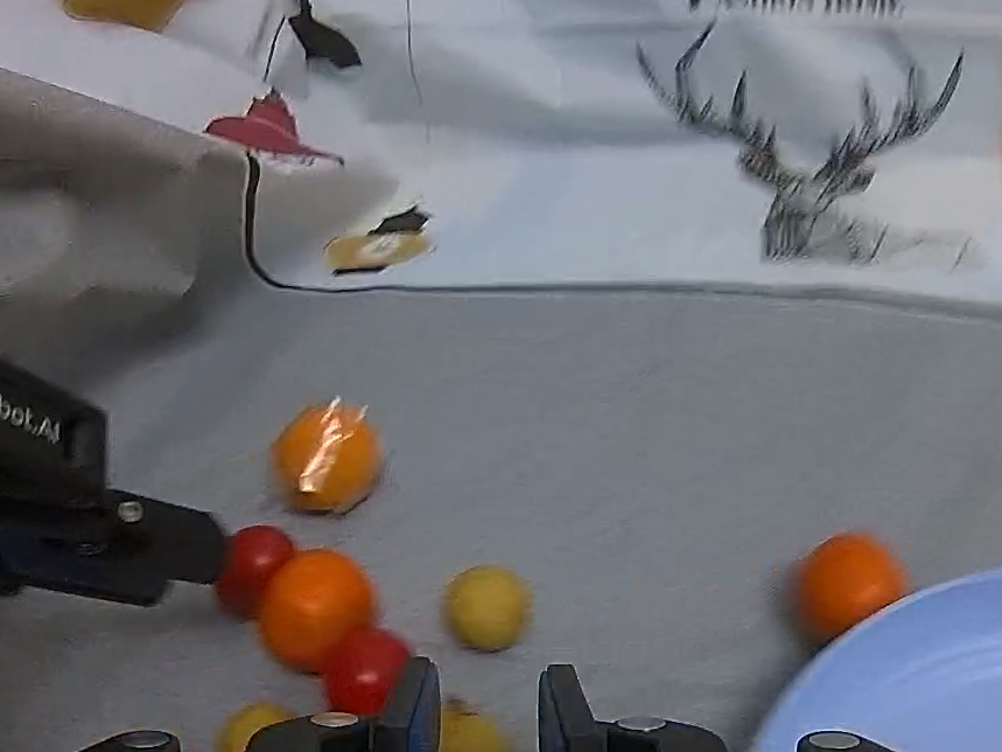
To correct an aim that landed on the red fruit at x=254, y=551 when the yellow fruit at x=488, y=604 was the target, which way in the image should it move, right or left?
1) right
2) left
1
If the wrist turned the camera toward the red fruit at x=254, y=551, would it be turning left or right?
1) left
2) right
1
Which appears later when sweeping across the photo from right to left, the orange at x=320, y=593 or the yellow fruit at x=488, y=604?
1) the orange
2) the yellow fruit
1
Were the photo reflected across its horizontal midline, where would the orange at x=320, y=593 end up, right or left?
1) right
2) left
2
